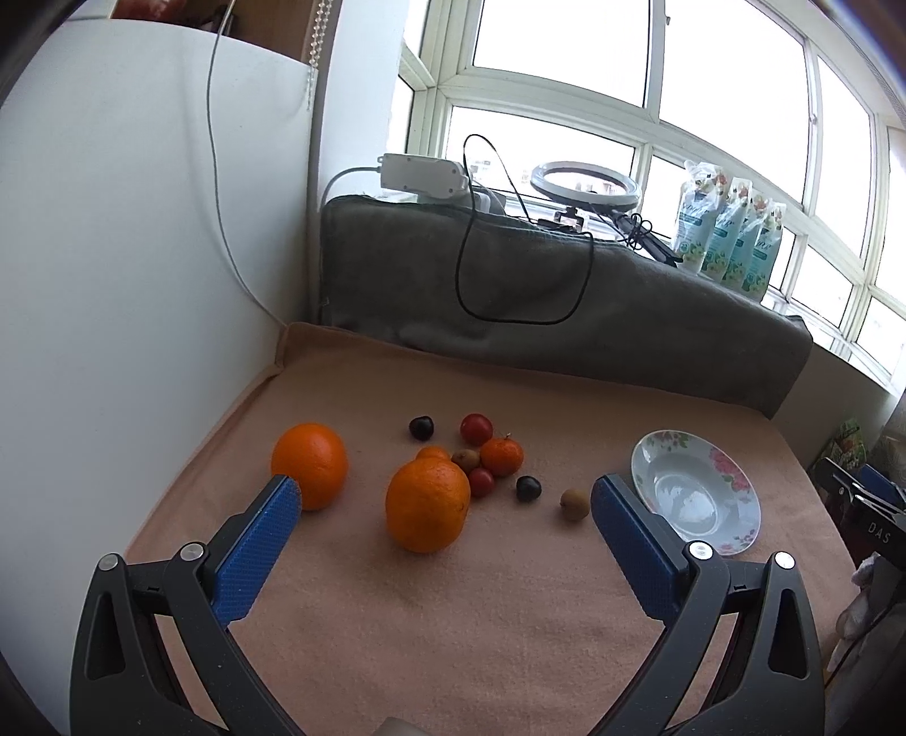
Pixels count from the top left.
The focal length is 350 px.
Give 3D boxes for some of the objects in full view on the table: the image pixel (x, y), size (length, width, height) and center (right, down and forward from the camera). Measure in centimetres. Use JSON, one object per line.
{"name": "orange fruit", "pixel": [427, 499], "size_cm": [5.5, 5.0, 6.3], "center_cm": [-1.9, 10.6, 23.4]}
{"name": "orange fruit", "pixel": [503, 457], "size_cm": [3.7, 2.6, 2.7], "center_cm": [4.5, 8.7, 31.6]}

